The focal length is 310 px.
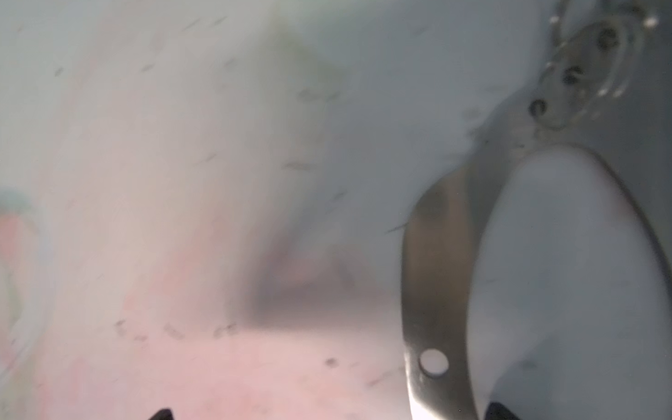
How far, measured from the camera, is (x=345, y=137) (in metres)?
0.108

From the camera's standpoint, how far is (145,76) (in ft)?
0.432

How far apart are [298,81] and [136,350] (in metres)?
0.130

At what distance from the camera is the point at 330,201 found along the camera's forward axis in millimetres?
109

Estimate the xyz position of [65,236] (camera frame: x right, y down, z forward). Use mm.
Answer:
(-132, 13, 146)

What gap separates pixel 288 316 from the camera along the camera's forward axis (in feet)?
0.372

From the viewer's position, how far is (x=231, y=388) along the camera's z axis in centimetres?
12.0

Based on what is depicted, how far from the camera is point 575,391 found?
8.8 cm

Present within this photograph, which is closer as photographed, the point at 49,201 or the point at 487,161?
the point at 487,161

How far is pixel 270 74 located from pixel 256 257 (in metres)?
0.063

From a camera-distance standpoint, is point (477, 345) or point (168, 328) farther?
point (168, 328)

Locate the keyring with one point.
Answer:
[434,291]

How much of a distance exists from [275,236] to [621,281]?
0.105 m

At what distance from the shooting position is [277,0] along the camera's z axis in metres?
0.116

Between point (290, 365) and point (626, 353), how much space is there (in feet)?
0.340

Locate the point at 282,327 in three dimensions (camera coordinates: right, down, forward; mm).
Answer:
(-20, 42, 114)

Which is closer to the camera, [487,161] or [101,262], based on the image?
[487,161]

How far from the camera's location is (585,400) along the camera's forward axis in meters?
0.087
